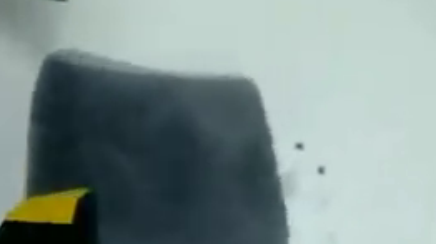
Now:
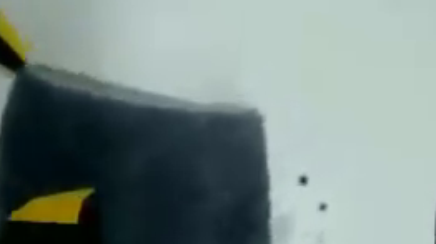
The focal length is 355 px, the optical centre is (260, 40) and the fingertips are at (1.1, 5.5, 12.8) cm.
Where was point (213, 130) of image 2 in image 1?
[215, 97]
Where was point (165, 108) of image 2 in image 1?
[171, 79]
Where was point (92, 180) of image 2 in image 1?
[112, 141]
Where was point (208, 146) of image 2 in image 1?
[213, 111]
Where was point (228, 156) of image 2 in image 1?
[231, 120]
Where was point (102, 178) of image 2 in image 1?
[120, 140]
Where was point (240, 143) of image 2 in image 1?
[240, 107]
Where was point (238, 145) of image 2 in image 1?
[239, 109]
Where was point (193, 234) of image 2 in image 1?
[205, 193]
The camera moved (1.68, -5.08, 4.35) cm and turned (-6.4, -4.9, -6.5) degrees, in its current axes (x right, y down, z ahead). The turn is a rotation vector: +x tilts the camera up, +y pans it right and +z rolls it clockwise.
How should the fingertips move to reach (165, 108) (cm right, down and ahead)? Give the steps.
Same point in image 1: (171, 79)
Lens distortion: small
With the camera's turn undone = (171, 79) rotated by (6.4, 4.9, 6.5) degrees = (201, 31)
Disparity in y = 31 − 108 = -77 px
Pixels from centre = 31 − 40 = -9 px
Depth = (focal length × move down − pixels from centre × move ahead) / disparity = (355 × (-5.08) − (-9) × 4.35) / (-77) = (-1803.4 − (-39.15)) / (-77) = -1764.25 / (-77) = 22.9 cm
Right of the camera ≈ -6.4 cm
Down from the camera ≈ 4.6 cm
Offset = (right, down, depth) − fingertips = (-6.4, 4.6, 22.9) − (1.1, 5.5, 12.8) = (-7.5, -0.9, 10.1) cm
Is that point where the fingertips would close? no
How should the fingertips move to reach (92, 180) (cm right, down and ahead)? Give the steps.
Same point in image 1: (112, 141)
Lens distortion: too large to triangulate
Depth ≈ 18.0 cm
Right of the camera ≈ -9.9 cm
Down from the camera ≈ 8.3 cm
Offset = (right, down, depth) − fingertips = (-9.9, 8.3, 18.0) − (1.1, 5.5, 12.8) = (-11.0, 2.8, 5.2) cm
Is that point where the fingertips would close? no
